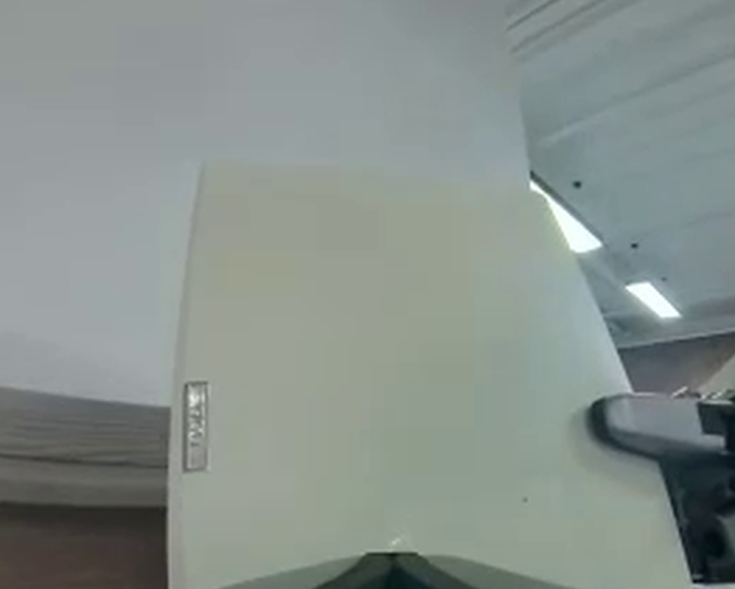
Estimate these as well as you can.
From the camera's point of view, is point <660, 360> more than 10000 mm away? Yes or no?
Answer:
no
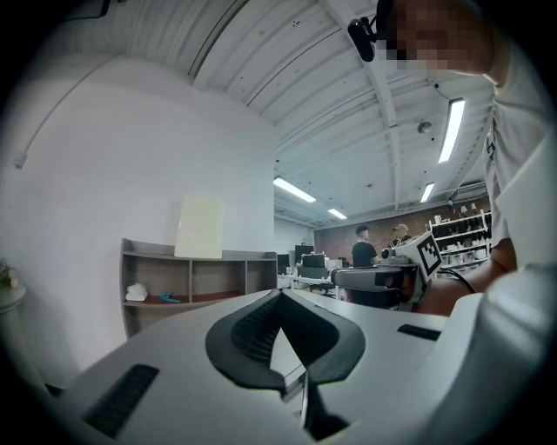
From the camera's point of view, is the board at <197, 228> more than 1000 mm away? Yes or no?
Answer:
no
